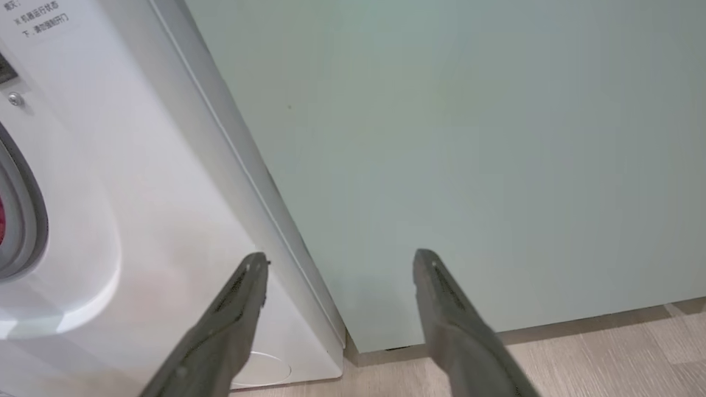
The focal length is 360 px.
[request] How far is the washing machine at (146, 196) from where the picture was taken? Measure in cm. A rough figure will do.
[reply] Close to 26 cm.
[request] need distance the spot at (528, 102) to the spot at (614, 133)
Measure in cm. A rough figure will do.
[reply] Just about 7 cm.
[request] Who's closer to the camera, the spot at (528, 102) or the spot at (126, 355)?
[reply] Should be the spot at (528, 102).
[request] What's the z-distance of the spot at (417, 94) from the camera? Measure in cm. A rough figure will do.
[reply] Approximately 22 cm.
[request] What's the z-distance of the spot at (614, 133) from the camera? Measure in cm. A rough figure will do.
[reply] That's 25 cm.
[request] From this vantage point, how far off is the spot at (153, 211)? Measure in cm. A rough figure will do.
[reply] Looks like 27 cm.
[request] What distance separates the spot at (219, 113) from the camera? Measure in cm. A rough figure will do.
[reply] Its depth is about 24 cm.
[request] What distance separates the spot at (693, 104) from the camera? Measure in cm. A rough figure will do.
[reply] It's about 24 cm away.
